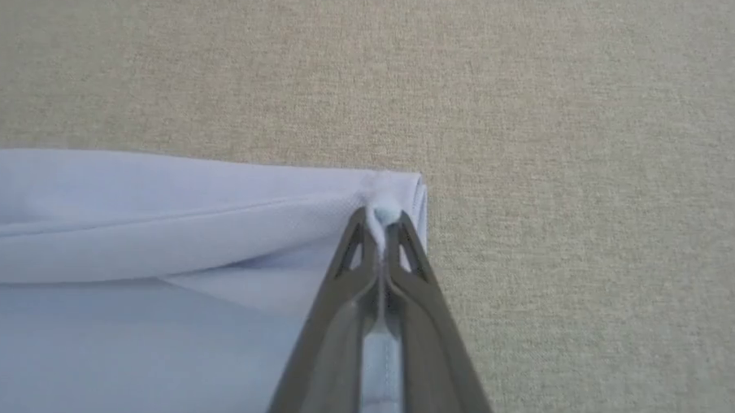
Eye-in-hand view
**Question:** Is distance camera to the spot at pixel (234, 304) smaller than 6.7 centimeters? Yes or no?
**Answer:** no

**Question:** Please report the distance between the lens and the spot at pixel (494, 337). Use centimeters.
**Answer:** 15.7 centimeters

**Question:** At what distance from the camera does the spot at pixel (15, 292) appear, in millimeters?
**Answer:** 158 millimeters

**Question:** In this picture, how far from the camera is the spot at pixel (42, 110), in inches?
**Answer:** 7.9 inches

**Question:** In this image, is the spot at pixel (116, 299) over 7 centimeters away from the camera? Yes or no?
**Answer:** yes

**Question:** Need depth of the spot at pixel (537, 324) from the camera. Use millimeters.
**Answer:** 159 millimeters

